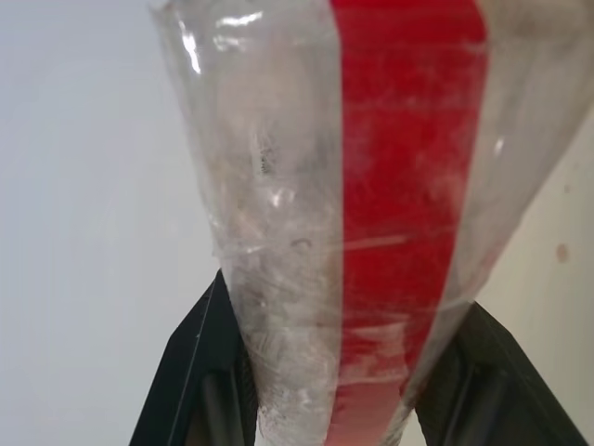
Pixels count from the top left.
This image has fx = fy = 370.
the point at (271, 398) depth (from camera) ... 7.3 cm
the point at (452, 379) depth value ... 6.6 cm
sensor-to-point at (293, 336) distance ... 6.2 cm
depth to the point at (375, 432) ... 7.6 cm
